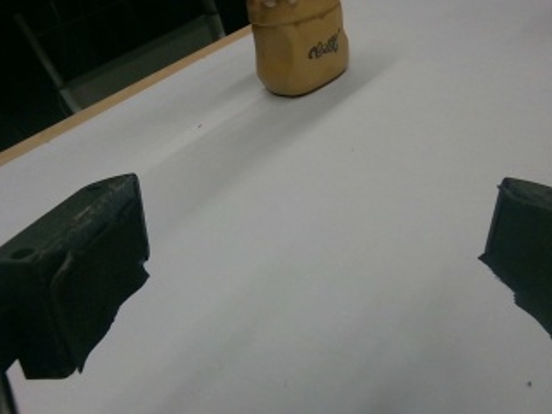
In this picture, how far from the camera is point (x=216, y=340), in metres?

0.167

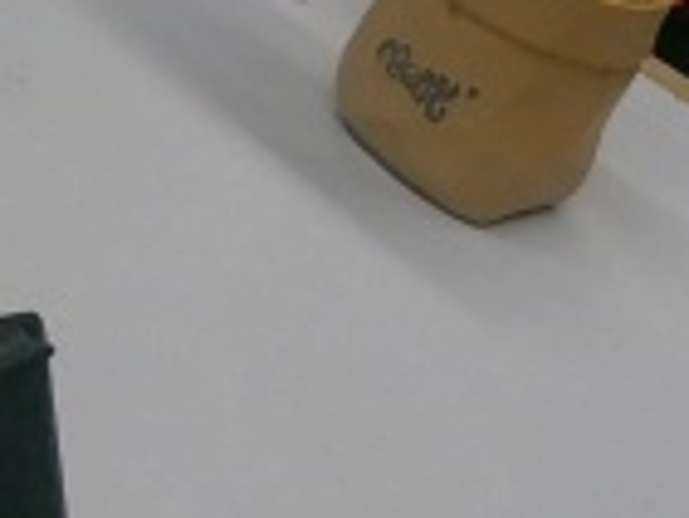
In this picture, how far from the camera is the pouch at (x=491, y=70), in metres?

0.291

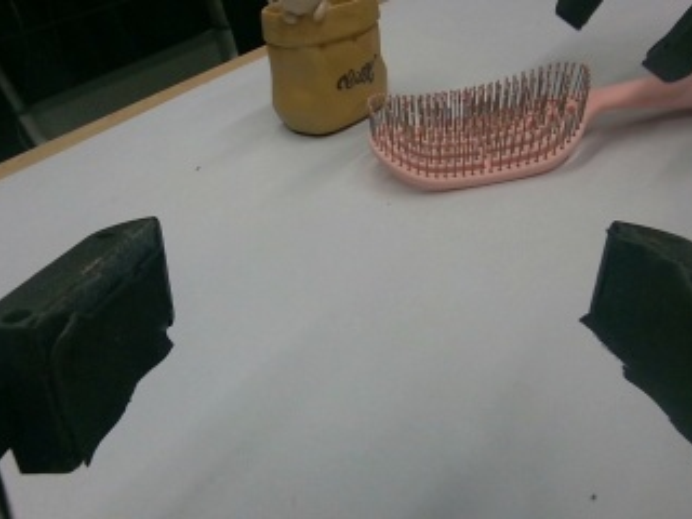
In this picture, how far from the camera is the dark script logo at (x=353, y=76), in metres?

0.308

